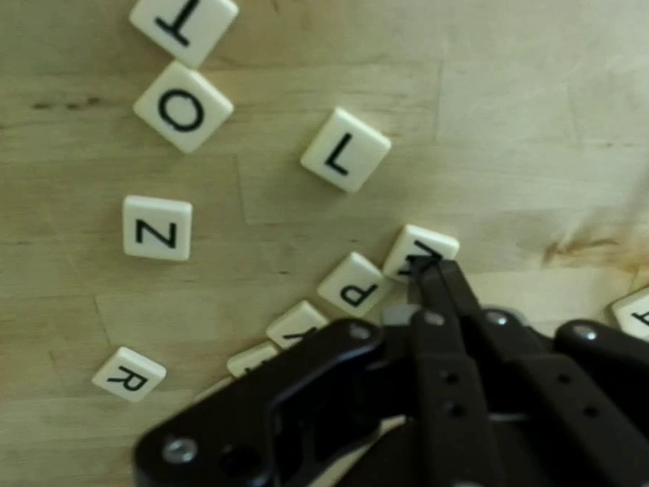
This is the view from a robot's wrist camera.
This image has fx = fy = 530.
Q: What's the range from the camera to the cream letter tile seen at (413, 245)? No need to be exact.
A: 7 inches
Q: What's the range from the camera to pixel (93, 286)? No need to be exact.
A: 7 inches
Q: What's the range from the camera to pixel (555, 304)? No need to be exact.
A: 7 inches
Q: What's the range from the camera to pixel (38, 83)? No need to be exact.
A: 5 inches
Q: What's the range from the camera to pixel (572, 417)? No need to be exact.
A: 3 inches
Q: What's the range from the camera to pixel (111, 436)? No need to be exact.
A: 8 inches
